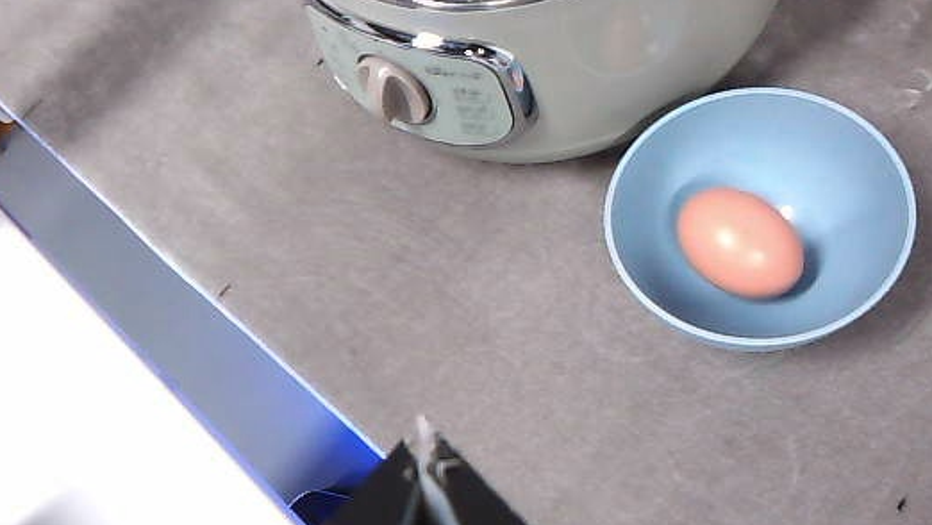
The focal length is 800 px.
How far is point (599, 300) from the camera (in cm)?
40.2
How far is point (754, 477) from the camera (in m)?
0.354
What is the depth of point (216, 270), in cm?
46.7
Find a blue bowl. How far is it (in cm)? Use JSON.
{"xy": [848, 216], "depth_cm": 36.1}
